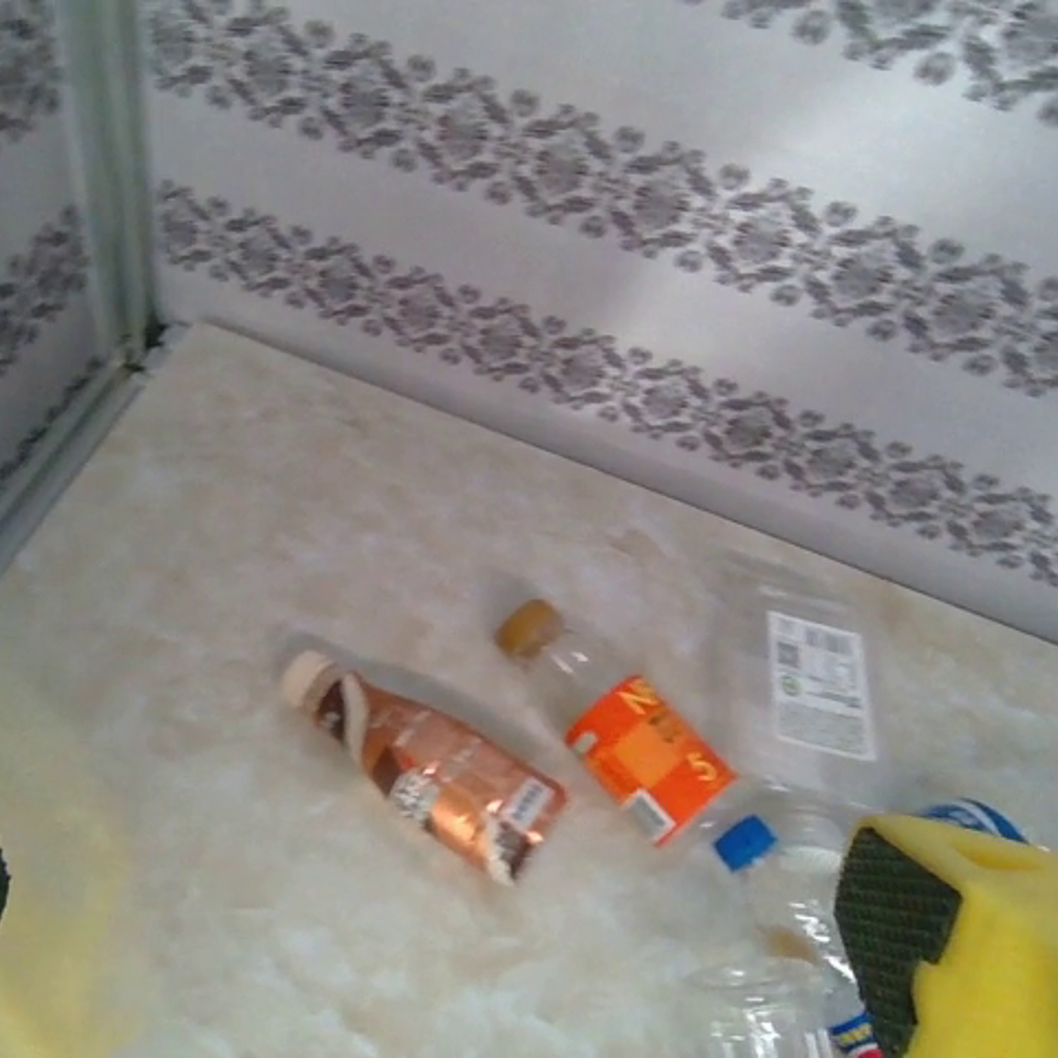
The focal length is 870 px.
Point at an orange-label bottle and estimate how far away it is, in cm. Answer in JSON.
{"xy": [657, 770], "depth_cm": 45.1}
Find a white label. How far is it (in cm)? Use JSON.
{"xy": [814, 660], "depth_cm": 51.5}
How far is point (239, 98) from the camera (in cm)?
51.9
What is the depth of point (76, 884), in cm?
17.2
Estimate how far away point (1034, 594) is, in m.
0.617
